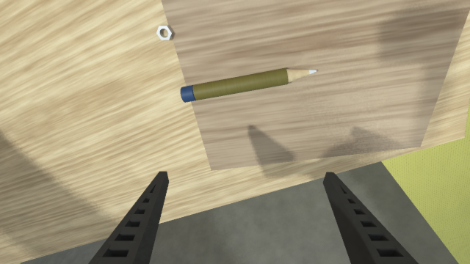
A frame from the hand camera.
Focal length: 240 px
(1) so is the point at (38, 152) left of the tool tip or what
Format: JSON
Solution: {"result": true}
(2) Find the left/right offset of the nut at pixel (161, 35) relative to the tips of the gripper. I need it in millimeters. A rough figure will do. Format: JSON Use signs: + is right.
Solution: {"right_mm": -77}
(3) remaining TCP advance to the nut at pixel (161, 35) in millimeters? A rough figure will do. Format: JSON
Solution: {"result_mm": 146}
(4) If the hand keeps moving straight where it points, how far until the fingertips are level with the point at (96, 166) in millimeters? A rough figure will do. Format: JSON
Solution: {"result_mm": 148}
